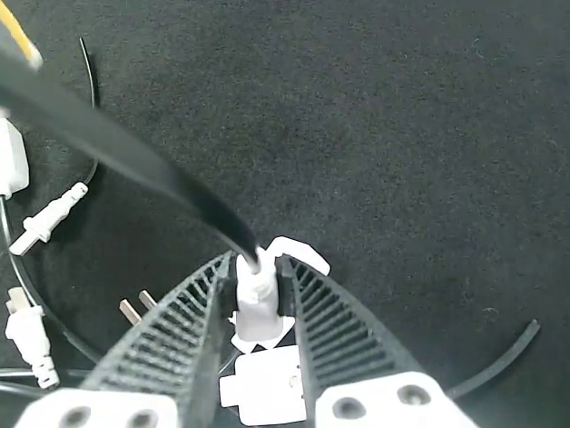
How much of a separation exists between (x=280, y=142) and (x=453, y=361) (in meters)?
0.150

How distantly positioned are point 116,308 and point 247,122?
0.133 metres

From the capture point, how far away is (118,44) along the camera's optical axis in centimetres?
30.0

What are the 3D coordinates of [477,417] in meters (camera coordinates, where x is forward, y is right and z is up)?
(0.183, 0.084, -0.089)

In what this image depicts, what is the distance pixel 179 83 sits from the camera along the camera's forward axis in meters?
0.280

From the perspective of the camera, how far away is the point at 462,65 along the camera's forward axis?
0.266m

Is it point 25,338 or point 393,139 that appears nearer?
point 25,338

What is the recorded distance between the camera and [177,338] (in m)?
0.094

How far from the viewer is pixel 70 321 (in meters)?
0.217

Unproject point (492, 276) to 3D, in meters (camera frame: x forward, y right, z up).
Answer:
(0.208, 0.104, -0.031)

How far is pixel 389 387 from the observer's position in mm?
78

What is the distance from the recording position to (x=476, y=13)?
0.284m

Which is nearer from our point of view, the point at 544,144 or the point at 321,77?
the point at 544,144

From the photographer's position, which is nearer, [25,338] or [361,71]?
[25,338]

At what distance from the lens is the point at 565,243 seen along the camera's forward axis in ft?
0.696

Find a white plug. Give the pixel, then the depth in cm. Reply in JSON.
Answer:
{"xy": [253, 309], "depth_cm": 12.1}

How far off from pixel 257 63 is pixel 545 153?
18.6 cm

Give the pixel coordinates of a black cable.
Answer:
[132,153]

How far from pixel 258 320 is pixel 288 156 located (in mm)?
141
